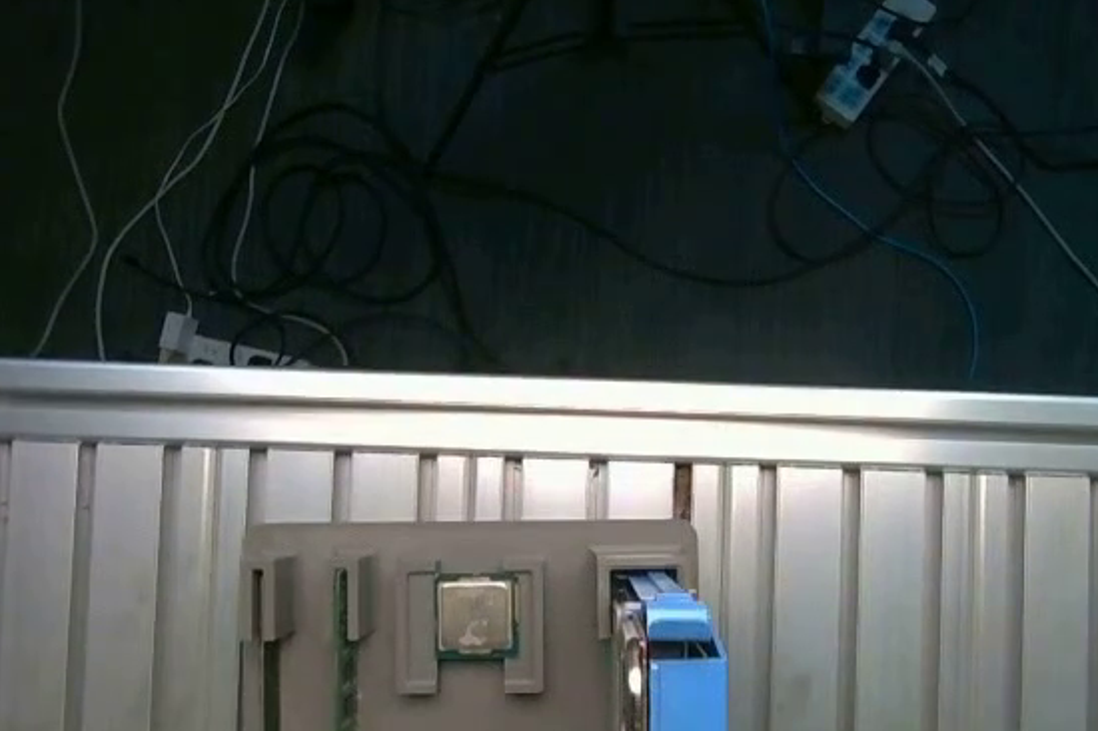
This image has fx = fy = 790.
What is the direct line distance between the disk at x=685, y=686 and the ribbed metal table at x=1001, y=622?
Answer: 23.3 centimeters.
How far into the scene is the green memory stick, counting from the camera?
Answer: 33.7 centimeters.
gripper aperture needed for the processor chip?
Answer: 3.3 centimeters.
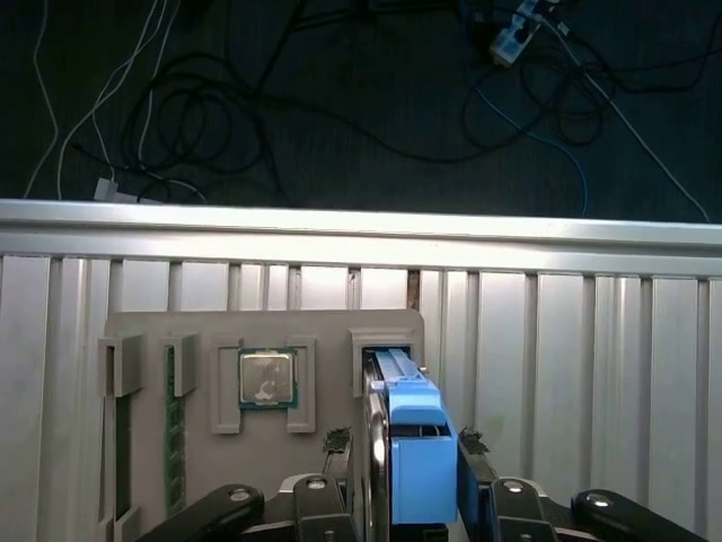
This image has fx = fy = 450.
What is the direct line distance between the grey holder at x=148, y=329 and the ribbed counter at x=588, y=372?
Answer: 29.3 centimeters.
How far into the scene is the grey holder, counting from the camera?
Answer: 28.6 centimeters.
